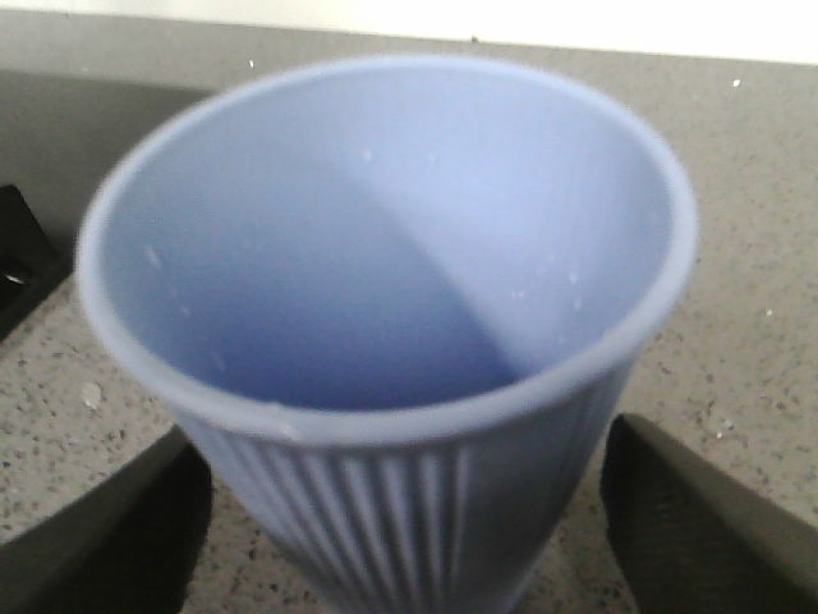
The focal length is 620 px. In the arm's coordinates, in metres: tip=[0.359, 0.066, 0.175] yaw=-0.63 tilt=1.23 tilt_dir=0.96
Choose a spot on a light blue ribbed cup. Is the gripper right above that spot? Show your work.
Light blue ribbed cup: pixel (387, 275)
Spot straight below the gripper: (434, 596)
Error right in the picture ≈ -0.004 m
Error up in the picture ≈ 0.040 m
Picture right, in the arm's axes = (cos(yaw), sin(yaw)) = (cos(-0.63), sin(-0.63)) = (0.808, -0.589)
Picture up, in the arm's axes = (-sin(yaw), cos(yaw)) = (0.589, 0.808)
Move = error right * picture right + error up * picture up = -0.004 * (0.808, -0.589) + 0.040 * (0.589, 0.808) = (0.020, 0.035) m
Goal = tip + move = (0.359, 0.066) + (0.020, 0.035) = (0.379, 0.101) m
Distance to move = sqrt(0.020^2 + 0.035^2) = 0.040 m
Lined up (within 0.02 m)? 0.040 >= 0.02, so no
